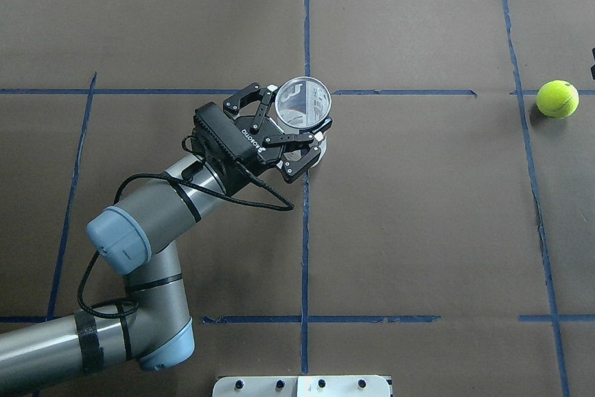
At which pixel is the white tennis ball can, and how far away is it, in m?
(302, 101), 0.745 m
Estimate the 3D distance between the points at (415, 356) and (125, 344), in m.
0.421
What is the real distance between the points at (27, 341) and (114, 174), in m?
0.336
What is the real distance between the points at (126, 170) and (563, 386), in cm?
78.4
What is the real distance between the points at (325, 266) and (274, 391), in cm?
19.7
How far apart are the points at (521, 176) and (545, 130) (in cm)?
10.5
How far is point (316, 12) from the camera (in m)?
0.964
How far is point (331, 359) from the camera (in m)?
0.736
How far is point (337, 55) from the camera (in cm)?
93.0
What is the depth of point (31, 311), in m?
0.757
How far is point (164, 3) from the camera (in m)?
0.964
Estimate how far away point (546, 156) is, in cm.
85.4
